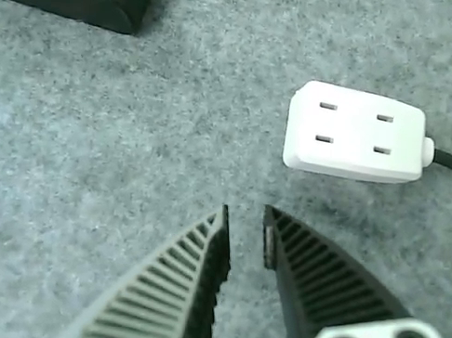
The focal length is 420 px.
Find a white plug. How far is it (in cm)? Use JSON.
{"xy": [347, 133], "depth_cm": 14.7}
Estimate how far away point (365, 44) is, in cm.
18.0
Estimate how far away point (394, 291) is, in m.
0.158
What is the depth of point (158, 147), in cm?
16.4
